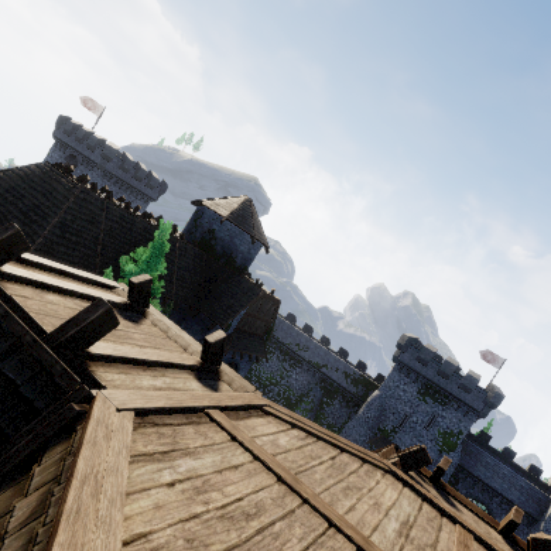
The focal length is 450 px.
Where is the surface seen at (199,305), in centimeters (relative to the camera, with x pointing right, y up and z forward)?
(-482, -213, 2957)

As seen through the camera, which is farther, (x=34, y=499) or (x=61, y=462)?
(x=61, y=462)

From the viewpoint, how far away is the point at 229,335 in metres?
29.2

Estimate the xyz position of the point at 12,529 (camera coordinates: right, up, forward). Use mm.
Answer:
(-1341, -1308, 2304)

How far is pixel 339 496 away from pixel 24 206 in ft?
68.2

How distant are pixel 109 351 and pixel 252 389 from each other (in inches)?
86.8

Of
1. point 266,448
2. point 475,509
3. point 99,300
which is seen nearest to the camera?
point 99,300

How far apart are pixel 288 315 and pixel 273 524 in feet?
196

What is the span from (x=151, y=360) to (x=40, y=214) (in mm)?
18378

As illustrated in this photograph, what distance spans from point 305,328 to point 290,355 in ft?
18.9

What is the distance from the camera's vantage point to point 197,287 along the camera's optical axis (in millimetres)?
29819

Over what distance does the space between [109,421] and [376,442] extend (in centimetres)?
4811

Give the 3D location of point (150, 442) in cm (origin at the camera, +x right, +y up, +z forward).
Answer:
(-92, -125, 331)

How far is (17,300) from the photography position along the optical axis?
4.47 meters

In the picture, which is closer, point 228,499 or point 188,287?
point 228,499

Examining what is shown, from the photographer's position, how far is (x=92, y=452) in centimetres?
266

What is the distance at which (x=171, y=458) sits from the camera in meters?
3.27

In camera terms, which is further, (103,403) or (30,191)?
(30,191)

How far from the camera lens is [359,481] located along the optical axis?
17.0ft

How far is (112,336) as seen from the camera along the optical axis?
5.02m

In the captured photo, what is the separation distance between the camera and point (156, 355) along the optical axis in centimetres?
500

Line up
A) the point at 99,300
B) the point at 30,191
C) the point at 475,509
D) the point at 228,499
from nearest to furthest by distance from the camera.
the point at 228,499 < the point at 99,300 < the point at 475,509 < the point at 30,191

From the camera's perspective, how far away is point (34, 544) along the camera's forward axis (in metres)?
2.05
